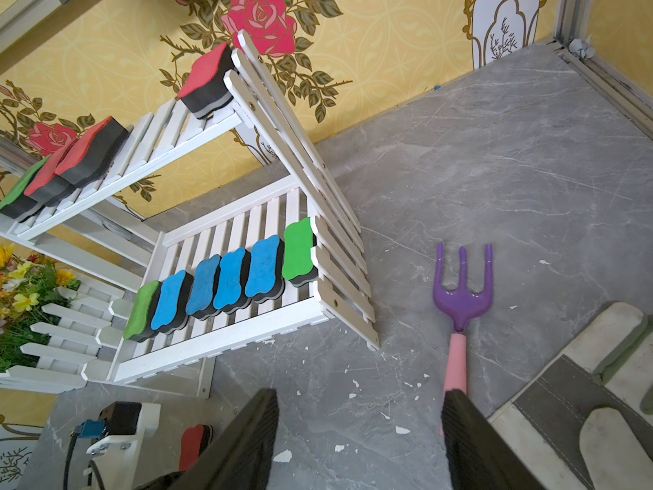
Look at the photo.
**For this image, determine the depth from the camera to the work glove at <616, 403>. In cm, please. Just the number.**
22.2

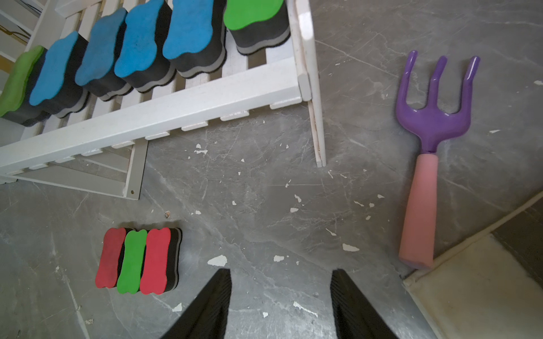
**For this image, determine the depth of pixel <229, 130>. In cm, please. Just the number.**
28.5

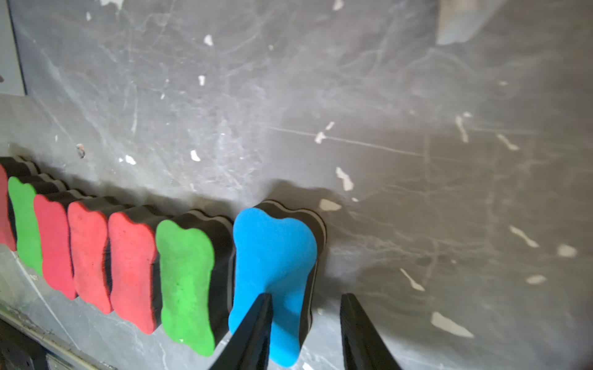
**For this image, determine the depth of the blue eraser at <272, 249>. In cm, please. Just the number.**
9.1

